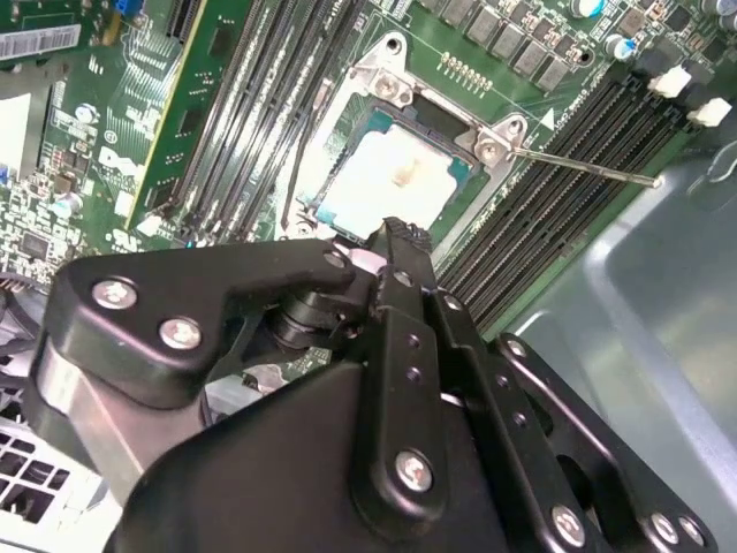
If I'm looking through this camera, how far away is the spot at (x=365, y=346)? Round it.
In camera coordinates, the spot at (x=365, y=346) has a depth of 9cm.

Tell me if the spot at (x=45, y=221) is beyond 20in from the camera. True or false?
False

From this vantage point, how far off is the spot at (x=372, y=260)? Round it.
From the viewpoint of this photo, the spot at (x=372, y=260) is 14cm away.

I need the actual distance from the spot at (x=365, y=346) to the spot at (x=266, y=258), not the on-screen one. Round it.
The straight-line distance between the spot at (x=365, y=346) and the spot at (x=266, y=258) is 3cm.

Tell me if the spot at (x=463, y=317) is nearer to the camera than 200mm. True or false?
True

